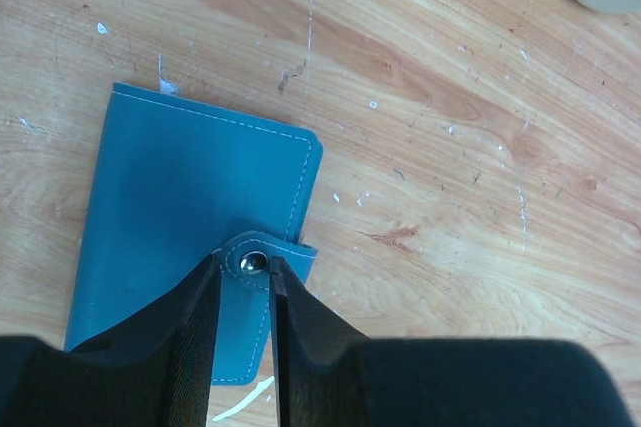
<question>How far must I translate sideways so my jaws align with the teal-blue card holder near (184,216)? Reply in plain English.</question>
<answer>0.8 inches left or so.</answer>
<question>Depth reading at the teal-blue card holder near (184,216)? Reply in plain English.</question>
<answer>The teal-blue card holder near (184,216) sits about 5.9 inches away.</answer>
